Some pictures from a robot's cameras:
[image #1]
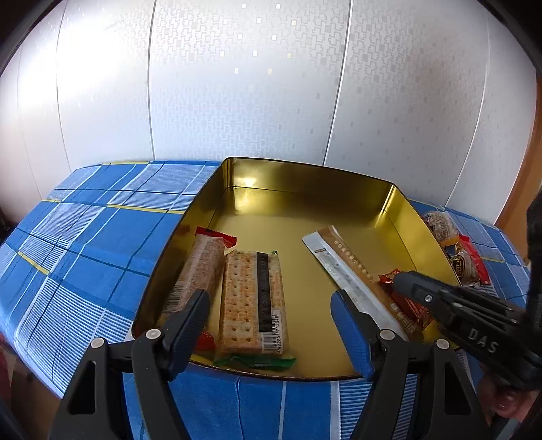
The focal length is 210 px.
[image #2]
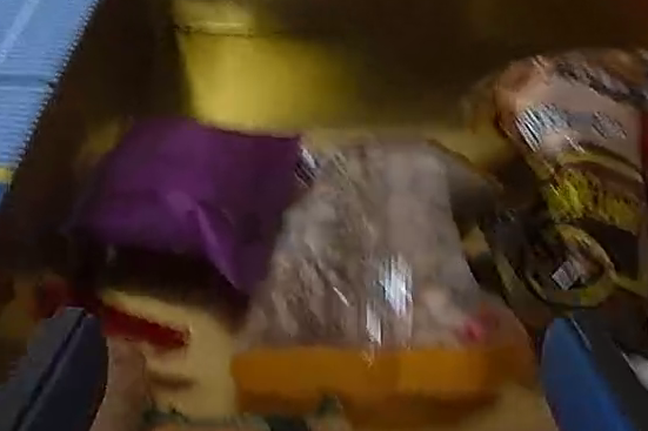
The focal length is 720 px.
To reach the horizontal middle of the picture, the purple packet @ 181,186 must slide right.
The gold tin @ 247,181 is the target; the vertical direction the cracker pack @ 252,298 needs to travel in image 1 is up.
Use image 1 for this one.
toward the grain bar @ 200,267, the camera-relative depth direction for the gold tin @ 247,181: closer
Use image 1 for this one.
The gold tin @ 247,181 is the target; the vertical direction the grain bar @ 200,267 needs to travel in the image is up.
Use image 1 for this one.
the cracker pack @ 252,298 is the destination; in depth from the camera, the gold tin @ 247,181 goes closer
